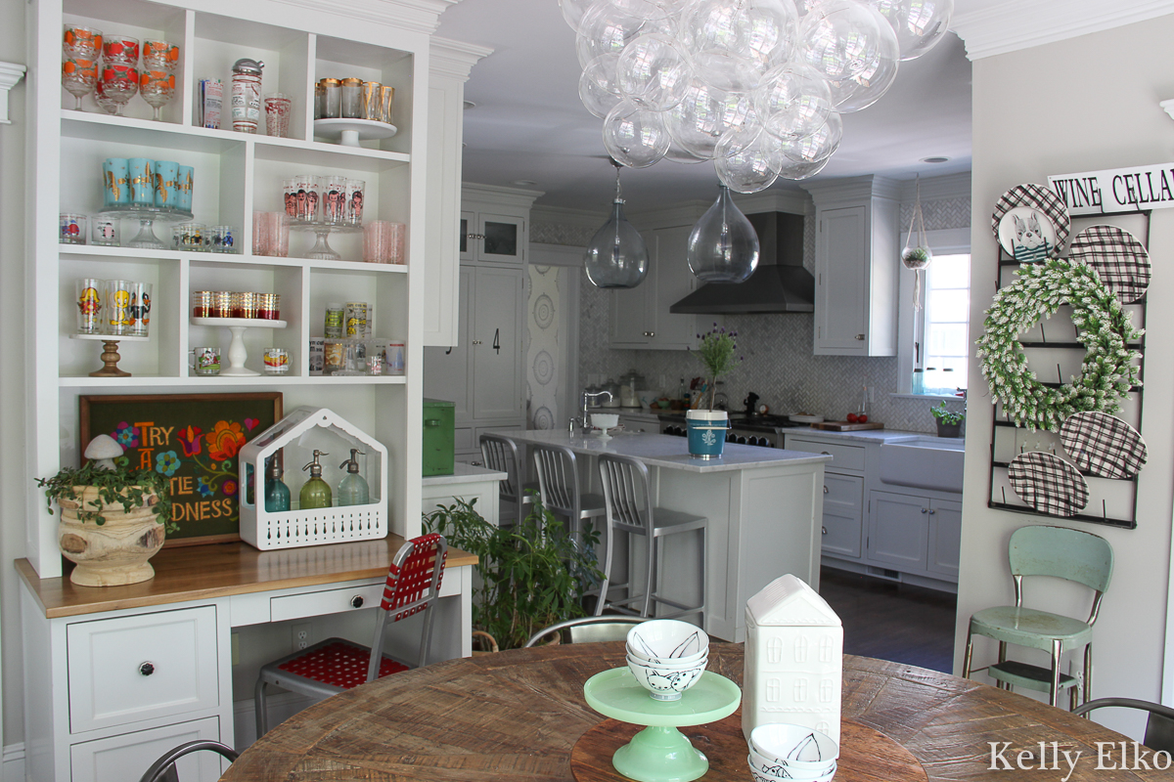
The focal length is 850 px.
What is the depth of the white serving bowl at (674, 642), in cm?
137.0
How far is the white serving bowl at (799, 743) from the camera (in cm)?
118.4
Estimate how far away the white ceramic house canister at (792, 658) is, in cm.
130.7
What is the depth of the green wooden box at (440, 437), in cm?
358.6
